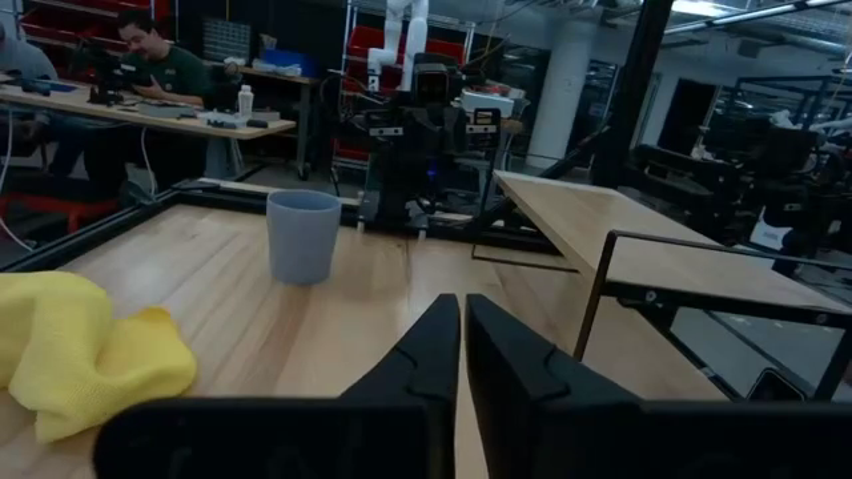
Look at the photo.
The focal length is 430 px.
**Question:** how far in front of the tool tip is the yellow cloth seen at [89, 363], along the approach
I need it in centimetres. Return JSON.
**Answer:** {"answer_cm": 13}

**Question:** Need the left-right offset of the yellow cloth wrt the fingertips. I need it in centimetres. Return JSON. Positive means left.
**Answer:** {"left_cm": 22}

